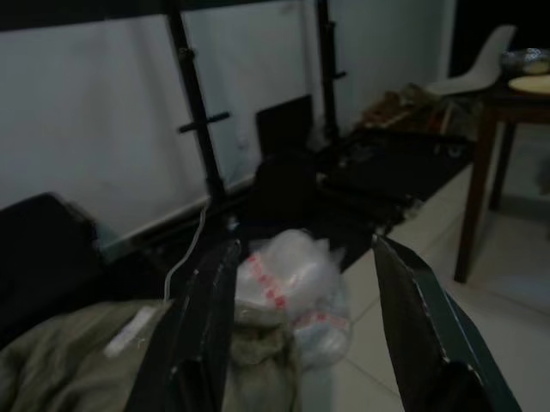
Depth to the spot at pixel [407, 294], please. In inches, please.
3.2
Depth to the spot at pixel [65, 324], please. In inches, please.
26.5
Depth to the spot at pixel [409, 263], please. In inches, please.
3.4
